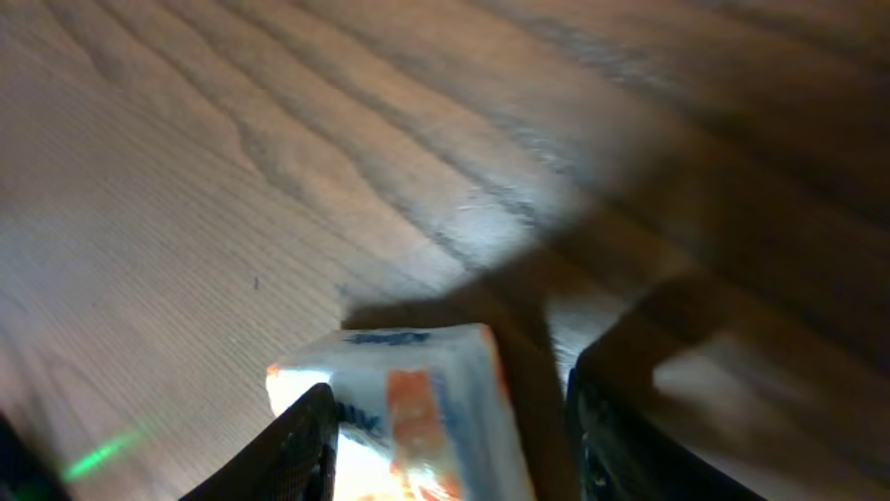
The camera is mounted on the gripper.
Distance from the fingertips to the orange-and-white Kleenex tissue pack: 0.8 cm.
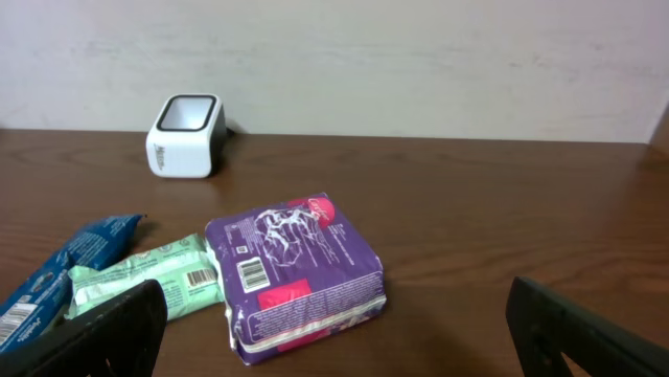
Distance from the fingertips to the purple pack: 16.3 cm.
